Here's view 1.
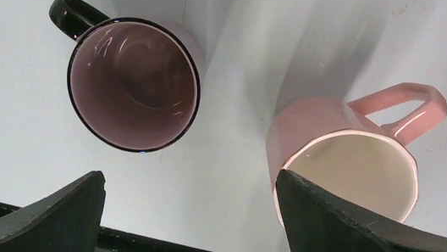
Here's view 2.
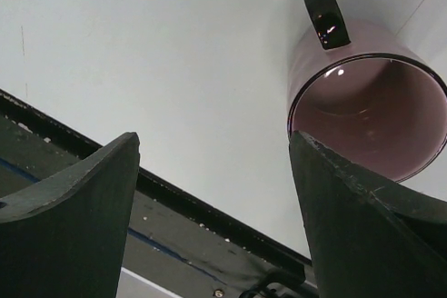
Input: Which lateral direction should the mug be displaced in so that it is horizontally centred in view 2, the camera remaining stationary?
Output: Left
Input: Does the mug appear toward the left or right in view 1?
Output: Left
